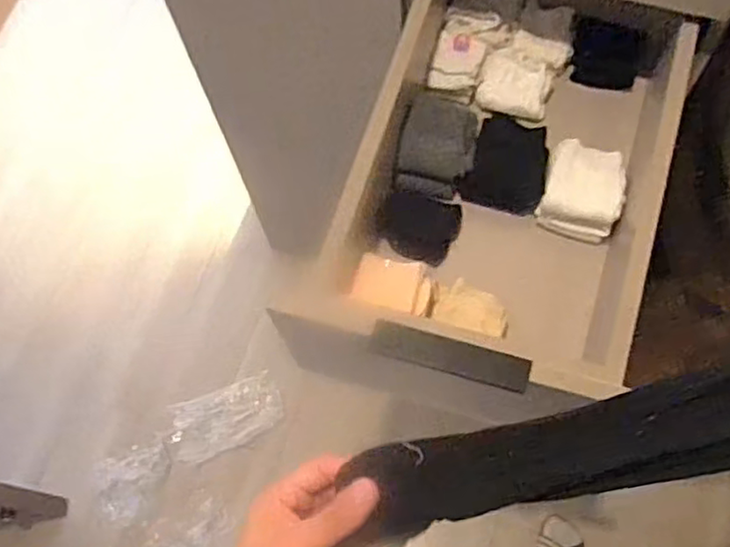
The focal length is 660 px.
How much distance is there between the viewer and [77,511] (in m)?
1.445

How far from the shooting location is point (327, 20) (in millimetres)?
984

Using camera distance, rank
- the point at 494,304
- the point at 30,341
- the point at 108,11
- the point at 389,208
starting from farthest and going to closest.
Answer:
1. the point at 108,11
2. the point at 30,341
3. the point at 389,208
4. the point at 494,304

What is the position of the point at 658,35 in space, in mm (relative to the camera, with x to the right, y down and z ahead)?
(357, -281, 835)

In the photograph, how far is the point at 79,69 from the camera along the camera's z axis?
189.3cm

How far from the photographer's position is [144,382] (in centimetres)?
161.1

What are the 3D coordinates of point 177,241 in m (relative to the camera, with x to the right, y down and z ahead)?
(-0.456, -0.068, 1.700)

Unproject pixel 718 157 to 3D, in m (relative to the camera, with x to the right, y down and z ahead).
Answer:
(0.431, -0.137, 0.813)

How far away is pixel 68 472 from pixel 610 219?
1327mm

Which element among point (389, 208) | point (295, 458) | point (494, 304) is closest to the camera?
point (494, 304)

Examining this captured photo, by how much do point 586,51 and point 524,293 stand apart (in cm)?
32.7

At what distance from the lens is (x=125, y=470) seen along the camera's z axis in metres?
1.448

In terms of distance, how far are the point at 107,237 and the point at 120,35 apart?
55.7 cm

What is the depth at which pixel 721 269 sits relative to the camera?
2.732 ft

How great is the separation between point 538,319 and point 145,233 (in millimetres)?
1199

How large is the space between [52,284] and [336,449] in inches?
32.44

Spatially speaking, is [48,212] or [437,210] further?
[48,212]

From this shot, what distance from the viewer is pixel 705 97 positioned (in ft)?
2.668

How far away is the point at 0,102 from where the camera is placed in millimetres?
1870

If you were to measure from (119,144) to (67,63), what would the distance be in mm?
287

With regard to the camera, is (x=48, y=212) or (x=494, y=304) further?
(x=48, y=212)

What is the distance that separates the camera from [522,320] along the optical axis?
806 millimetres
